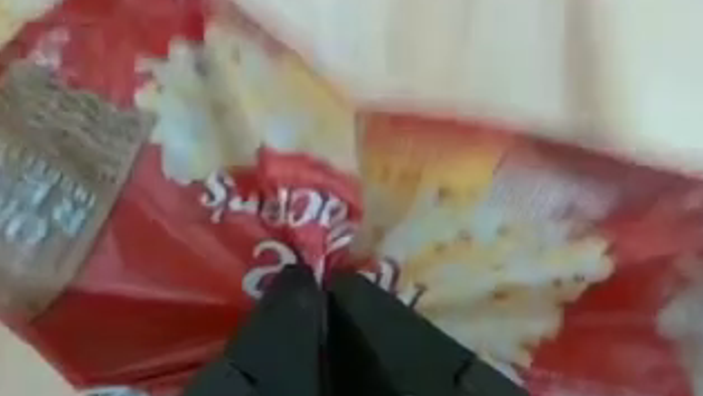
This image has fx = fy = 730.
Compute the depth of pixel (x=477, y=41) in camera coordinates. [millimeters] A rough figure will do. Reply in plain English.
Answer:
I'd say 205 mm.
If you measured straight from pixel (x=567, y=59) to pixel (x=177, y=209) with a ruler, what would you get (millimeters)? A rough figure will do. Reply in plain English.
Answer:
I get 126 mm.
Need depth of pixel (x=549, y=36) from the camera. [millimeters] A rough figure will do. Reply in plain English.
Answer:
It's roughly 207 mm from the lens.
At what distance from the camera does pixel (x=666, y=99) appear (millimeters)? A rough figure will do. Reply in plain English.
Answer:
Roughly 204 mm.
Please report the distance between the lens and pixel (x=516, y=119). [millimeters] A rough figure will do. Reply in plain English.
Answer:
I'd estimate 198 mm.
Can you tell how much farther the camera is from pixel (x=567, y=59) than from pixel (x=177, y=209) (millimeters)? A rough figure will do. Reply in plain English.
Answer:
Looks like 80 mm.
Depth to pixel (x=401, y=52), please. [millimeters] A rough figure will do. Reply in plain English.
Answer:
I'd estimate 201 mm.
